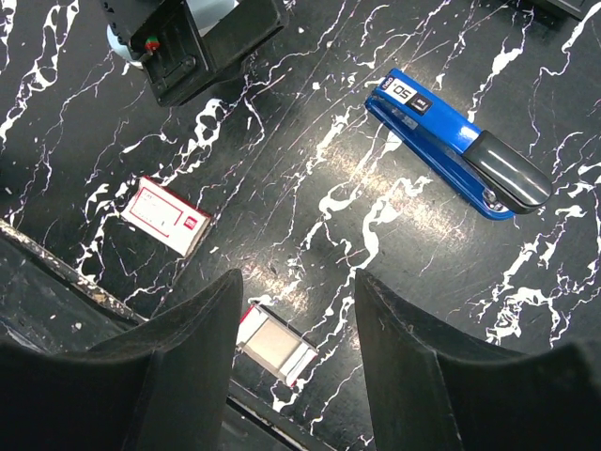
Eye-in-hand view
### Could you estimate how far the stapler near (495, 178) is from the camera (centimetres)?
approx. 25.0 cm

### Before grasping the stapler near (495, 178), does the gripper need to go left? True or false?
false

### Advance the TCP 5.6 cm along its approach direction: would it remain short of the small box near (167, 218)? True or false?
true

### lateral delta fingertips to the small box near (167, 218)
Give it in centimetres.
11.3 cm to the left

